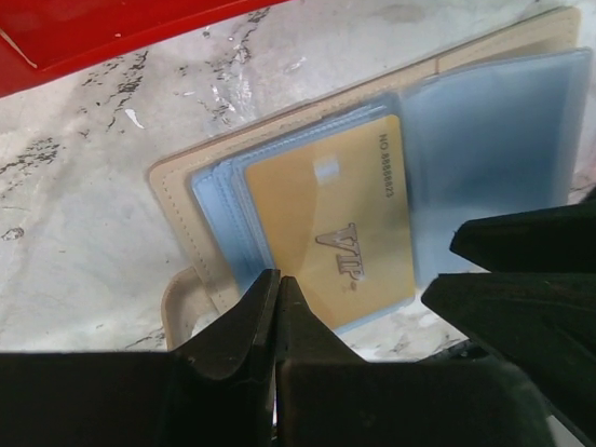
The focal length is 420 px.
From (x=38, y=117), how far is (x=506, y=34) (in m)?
0.154

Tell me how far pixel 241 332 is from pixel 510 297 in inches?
3.03

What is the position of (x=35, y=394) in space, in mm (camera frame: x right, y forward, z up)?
(-20, 31, -13)

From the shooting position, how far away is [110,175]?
127 millimetres

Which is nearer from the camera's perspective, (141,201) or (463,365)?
(463,365)

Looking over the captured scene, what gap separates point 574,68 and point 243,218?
0.385 ft

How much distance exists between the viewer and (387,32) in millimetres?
136

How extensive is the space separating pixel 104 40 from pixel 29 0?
0.051 ft

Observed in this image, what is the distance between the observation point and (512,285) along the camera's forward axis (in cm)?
11.7

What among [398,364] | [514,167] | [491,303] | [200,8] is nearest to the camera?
[398,364]

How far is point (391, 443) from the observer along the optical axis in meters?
0.029

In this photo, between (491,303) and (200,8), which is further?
(491,303)

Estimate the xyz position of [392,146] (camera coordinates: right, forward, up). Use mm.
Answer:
(32, 145, 26)

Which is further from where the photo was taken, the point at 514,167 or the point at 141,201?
the point at 514,167

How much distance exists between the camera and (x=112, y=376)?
3.2cm

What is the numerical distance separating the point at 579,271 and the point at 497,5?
0.093m

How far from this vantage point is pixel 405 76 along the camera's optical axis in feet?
0.476

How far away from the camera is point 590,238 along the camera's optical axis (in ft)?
0.421

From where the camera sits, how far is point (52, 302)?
141mm

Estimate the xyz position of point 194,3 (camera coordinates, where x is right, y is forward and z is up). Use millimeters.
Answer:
(-20, 81, 42)

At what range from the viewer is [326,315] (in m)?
0.176

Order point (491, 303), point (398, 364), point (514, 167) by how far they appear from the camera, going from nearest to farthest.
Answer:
point (398, 364), point (491, 303), point (514, 167)

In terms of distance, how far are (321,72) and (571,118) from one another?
0.088m
